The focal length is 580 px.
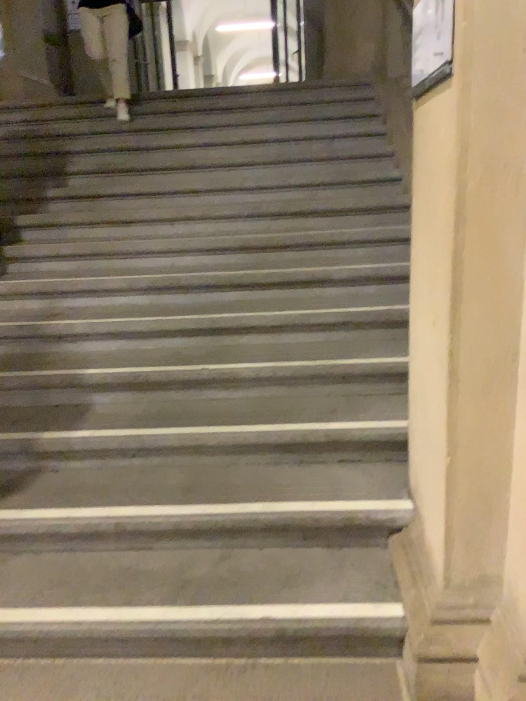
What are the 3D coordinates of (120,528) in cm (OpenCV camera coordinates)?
(-50, 66, 205)

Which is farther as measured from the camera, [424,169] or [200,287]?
[200,287]

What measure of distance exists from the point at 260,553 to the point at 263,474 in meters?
0.29

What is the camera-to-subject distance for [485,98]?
1.25 m

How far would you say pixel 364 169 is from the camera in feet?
13.1

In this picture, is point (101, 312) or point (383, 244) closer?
point (101, 312)

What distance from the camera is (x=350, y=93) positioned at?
4844 mm

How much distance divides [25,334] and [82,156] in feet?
7.03

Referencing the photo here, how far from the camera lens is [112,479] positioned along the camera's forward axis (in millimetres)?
2189

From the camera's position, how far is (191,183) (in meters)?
3.95

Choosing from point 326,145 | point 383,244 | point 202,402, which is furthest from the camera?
point 326,145

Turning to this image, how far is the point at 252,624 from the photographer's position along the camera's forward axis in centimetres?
172

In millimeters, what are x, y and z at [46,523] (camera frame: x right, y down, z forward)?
(-771, 646, 2076)

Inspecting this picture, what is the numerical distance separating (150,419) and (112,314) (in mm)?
747

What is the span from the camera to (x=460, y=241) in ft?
4.60

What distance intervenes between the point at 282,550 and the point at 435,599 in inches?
22.6

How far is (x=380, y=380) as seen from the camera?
2.49m

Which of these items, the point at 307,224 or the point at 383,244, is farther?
the point at 307,224

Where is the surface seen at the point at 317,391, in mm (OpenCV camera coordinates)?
(238, 208, 2467)

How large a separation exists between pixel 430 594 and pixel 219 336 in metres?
1.52

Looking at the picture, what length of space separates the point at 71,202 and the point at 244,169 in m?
1.20

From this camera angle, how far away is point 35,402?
2525mm

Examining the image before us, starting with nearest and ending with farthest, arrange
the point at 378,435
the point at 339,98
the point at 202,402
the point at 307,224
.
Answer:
the point at 378,435
the point at 202,402
the point at 307,224
the point at 339,98
